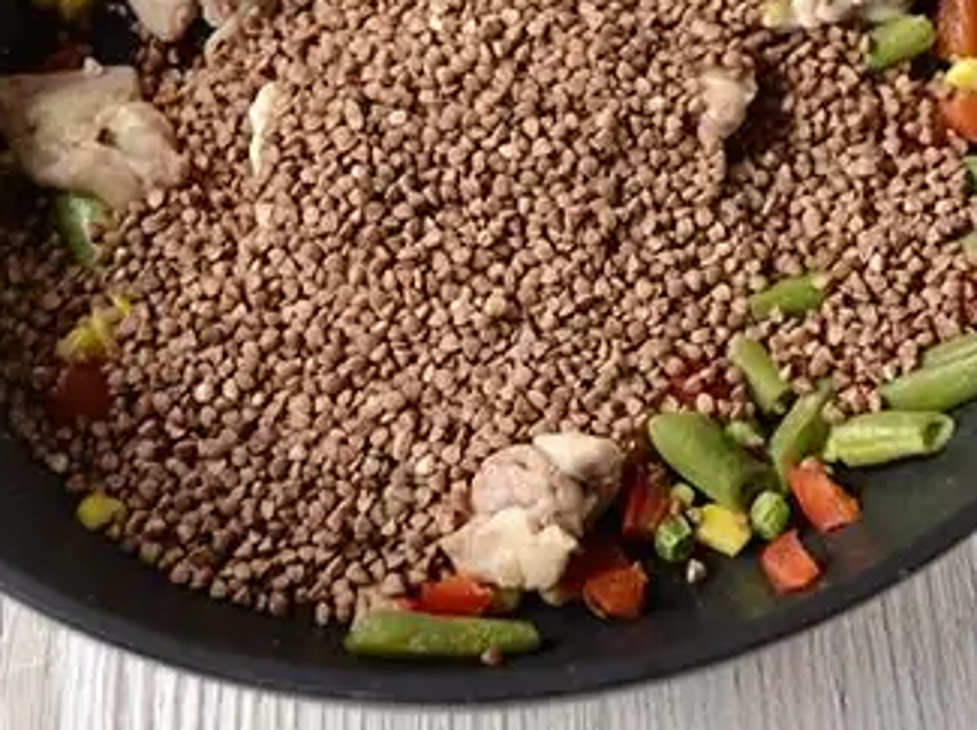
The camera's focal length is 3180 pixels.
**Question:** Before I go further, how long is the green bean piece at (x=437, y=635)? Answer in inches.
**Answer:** 1.3 in.

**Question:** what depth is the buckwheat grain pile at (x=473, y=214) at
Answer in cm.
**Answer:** 61.9 cm.

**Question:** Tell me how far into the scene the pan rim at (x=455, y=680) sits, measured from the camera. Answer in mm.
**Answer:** 519 mm.

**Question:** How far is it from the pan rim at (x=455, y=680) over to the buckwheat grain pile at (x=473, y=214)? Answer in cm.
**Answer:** 12.2 cm.

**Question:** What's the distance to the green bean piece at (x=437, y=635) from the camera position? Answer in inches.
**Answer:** 22.1 in.

